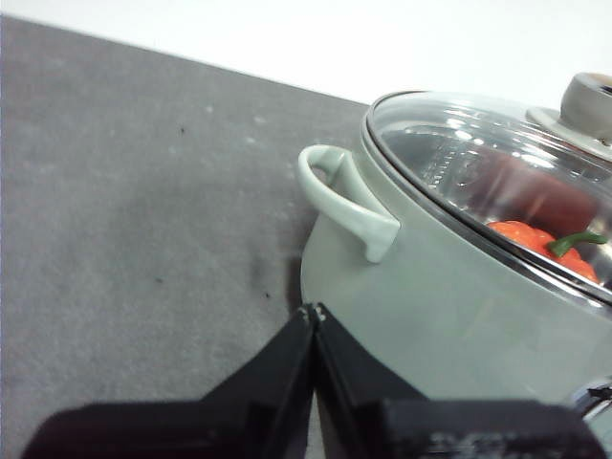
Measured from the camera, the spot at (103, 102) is 474mm away.
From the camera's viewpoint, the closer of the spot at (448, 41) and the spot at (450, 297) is the spot at (450, 297).
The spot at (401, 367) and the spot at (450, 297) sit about 47mm from each other.
